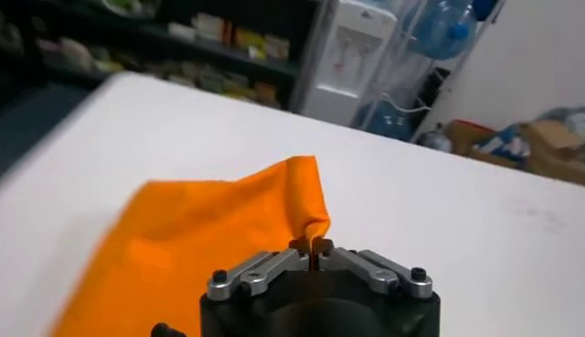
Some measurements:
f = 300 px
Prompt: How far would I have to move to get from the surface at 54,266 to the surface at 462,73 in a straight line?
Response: 2.24 m

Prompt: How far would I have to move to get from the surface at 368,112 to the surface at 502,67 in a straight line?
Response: 0.95 m

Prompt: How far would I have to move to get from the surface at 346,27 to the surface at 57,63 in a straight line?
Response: 1.57 m

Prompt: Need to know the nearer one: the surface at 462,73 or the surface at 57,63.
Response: the surface at 57,63

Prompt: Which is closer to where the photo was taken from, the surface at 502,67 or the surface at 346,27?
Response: the surface at 346,27

